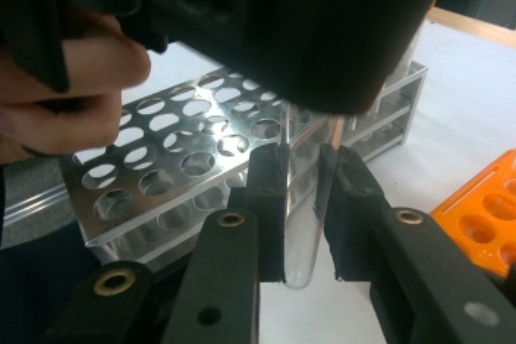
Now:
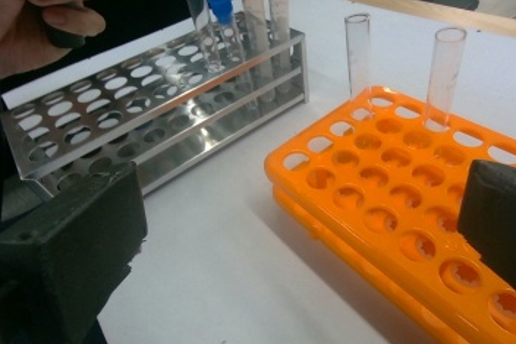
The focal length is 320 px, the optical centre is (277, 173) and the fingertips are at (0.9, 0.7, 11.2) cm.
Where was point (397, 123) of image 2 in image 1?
out of view
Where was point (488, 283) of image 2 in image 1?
out of view
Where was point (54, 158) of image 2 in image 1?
[130, 218]
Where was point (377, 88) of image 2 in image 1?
out of view
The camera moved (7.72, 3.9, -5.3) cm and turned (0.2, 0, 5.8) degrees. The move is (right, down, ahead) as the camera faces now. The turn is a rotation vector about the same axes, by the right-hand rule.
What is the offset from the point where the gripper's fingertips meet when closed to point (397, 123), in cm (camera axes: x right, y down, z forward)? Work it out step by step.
Same point in image 1: out of view, so can't triangulate
Depth ≈ 22.4 cm
Right of the camera = (x - centre x) · depth / focal length = (397 - 277) · 22.4 / 320 = 8.4 cm
Down from the camera = (y - centre y) · depth / focal length = (123 - 173) · 22.4 / 320 = -3.5 cm
From the fingertips = (right, down, depth) - fingertips = (8.4, -3.5, 22.4) - (0.9, 0.7, 11.2) = (7.5, -4.2, 11.2) cm
Between the fingers? no
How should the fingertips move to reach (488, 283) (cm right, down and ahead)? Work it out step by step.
Same point in image 1: out of view, so can't triangulate
Depth ≈ 14.1 cm
Right of the camera = (x - centre x) · depth / focal length = (488 - 277) · 14.1 / 320 = 9.3 cm
Down from the camera = (y - centre y) · depth / focal length = (283 - 173) · 14.1 / 320 = 4.8 cm
From the fingertips = (right, down, depth) - fingertips = (9.3, 4.8, 14.1) - (0.9, 0.7, 11.2) = (8.4, 4.1, 2.9) cm
Between the fingers? no
